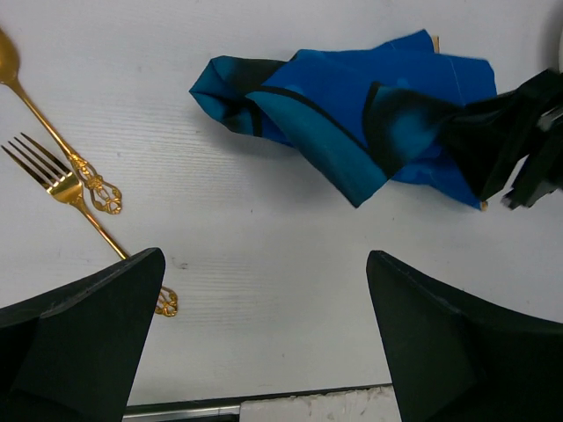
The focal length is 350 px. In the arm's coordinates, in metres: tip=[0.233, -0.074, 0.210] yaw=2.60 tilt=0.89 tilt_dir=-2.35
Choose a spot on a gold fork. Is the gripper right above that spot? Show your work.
Gold fork: pixel (57, 179)
Spot straight below the gripper: (217, 229)
Gap right in the image: about -0.138 m
Gap up in the image: about 0.045 m
Image right, in the arm's axes = (cos(yaw), sin(yaw)) = (cos(2.60), sin(2.60)) = (-0.857, 0.516)
Image up, in the arm's axes = (-sin(yaw), cos(yaw)) = (-0.516, -0.857)
Move = gap right * image right + gap up * image up = -0.138 * (-0.857, 0.516) + 0.045 * (-0.516, -0.857) = (0.095, -0.110) m
New position = tip + move = (0.233, -0.074) + (0.095, -0.110) = (0.328, -0.184) m
Length of the move = sqrt(0.095^2 + (-0.110)^2) = 0.145 m
Lined up (within 0.02 m)? 0.145 >= 0.02, so no
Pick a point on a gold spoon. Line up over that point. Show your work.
Gold spoon: pixel (104, 193)
Spot straight below the gripper: (217, 229)
Gap right in the image: about -0.101 m
Gap up in the image: about 0.034 m
Image right, in the arm's axes = (cos(yaw), sin(yaw)) = (cos(2.60), sin(2.60)) = (-0.857, 0.516)
Image up, in the arm's axes = (-sin(yaw), cos(yaw)) = (-0.516, -0.857)
Move = gap right * image right + gap up * image up = -0.101 * (-0.857, 0.516) + 0.034 * (-0.516, -0.857) = (0.069, -0.081) m
New position = tip + move = (0.233, -0.074) + (0.069, -0.081) = (0.302, -0.155) m
Length of the move = sqrt(0.069^2 + (-0.081)^2) = 0.106 m
Already lined up (within 0.02 m)? 0.106 >= 0.02, so no
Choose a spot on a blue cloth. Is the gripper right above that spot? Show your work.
Blue cloth: pixel (364, 113)
Spot straight below the gripper: (217, 229)
Gap right in the image: about 0.095 m
Gap up in the image: about 0.090 m
Image right, in the arm's axes = (cos(yaw), sin(yaw)) = (cos(2.60), sin(2.60)) = (-0.857, 0.516)
Image up, in the arm's axes = (-sin(yaw), cos(yaw)) = (-0.516, -0.857)
Move = gap right * image right + gap up * image up = 0.095 * (-0.857, 0.516) + 0.090 * (-0.516, -0.857) = (-0.128, -0.028) m
New position = tip + move = (0.233, -0.074) + (-0.128, -0.028) = (0.105, -0.102) m
Length of the move = sqrt((-0.128)^2 + (-0.028)^2) = 0.131 m
Lined up (within 0.02 m)? 0.131 >= 0.02, so no
